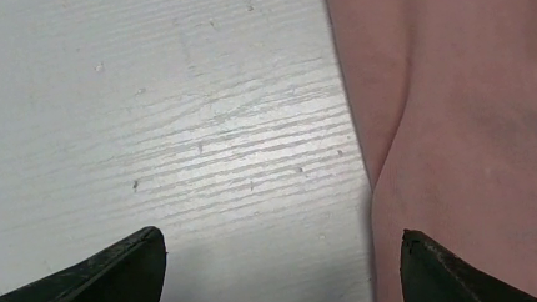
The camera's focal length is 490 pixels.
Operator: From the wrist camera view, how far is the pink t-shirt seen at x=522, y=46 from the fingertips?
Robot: about 0.145m
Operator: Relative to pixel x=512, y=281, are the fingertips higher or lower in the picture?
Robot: higher
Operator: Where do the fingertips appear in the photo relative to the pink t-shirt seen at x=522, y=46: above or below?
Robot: below
